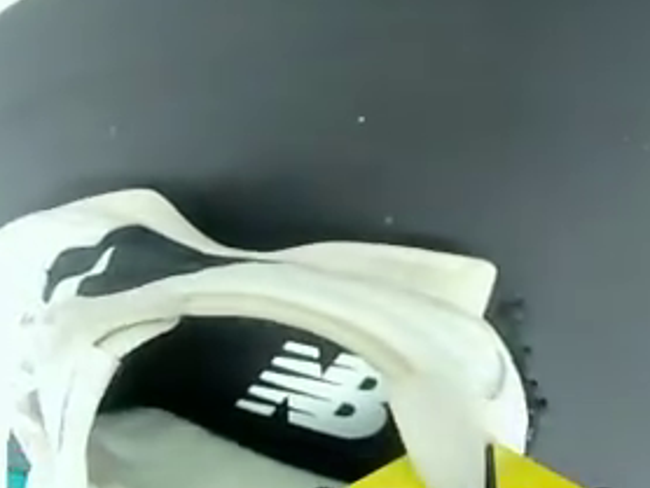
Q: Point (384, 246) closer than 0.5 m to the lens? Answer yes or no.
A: yes
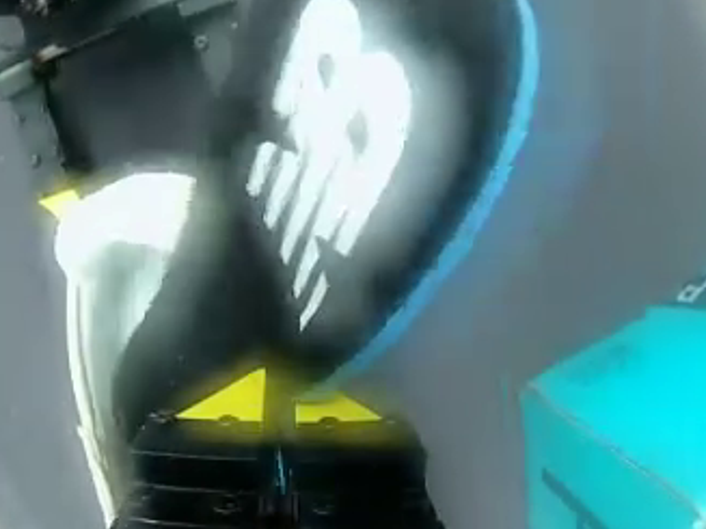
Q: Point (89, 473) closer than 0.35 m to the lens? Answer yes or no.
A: yes
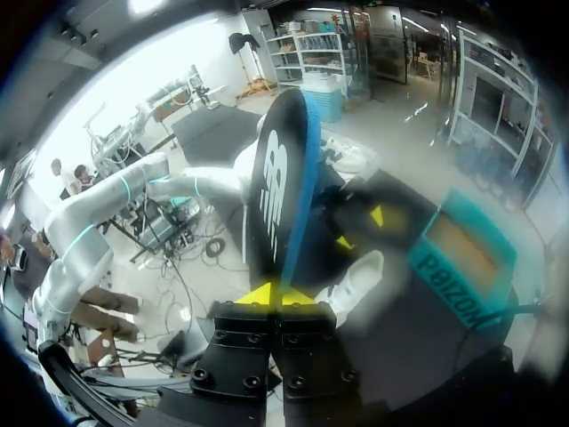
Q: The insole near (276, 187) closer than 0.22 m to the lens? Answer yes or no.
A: yes
